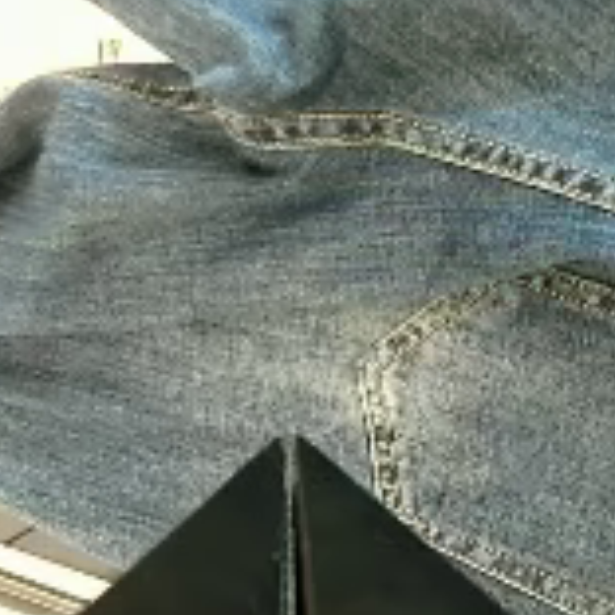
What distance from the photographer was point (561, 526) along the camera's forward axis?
1.026ft

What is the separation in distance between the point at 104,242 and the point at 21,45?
88mm

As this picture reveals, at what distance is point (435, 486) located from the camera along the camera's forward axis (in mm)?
327

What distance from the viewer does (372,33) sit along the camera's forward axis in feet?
0.946

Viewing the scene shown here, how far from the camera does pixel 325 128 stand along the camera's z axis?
0.983 feet

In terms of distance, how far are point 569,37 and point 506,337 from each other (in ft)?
0.316

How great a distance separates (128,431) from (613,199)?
0.204 metres

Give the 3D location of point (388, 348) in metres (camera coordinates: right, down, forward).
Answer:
(0.029, 0.015, 0.327)

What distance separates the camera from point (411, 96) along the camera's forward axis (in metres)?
0.298

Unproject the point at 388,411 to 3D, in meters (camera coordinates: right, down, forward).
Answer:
(0.029, 0.038, 0.331)

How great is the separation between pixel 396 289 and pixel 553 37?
92 mm

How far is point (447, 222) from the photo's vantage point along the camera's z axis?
298mm

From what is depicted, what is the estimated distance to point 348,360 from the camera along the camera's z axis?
0.335 m

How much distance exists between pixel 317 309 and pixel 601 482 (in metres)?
0.114

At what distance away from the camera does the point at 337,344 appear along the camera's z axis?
335 mm

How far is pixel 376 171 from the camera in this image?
1.002ft

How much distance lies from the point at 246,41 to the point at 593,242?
0.122 metres

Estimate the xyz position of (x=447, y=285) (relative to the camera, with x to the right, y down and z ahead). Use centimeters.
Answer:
(4.6, -0.7, 30.0)
